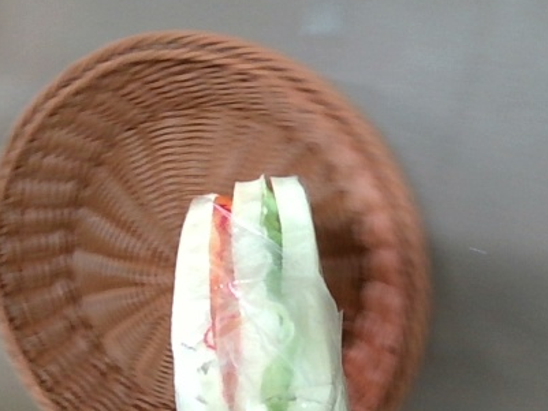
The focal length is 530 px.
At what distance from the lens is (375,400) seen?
0.958 feet

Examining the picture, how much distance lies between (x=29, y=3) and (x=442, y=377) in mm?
394

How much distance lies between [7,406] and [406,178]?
0.380 m

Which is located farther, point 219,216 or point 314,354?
point 219,216

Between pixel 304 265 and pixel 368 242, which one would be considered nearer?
pixel 304 265

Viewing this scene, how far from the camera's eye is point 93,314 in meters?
0.396

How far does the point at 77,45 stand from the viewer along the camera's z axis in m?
0.397

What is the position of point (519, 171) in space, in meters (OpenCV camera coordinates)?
(0.148, -0.020, 0.315)

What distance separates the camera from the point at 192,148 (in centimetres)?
36.2

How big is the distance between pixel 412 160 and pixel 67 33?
0.261 m

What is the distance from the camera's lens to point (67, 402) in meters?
0.367

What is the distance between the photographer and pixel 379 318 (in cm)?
30.8

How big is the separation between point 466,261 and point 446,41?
13.5 centimetres

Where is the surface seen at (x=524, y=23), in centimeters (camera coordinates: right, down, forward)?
(14.5, -10.5, 30.9)

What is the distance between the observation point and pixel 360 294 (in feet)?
1.080

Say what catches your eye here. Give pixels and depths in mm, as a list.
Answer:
- basket (103,190): 385 mm
- wrapped sandwich (253,367): 141 mm

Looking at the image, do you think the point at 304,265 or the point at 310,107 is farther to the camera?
the point at 310,107

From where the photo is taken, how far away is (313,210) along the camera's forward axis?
33.9 cm
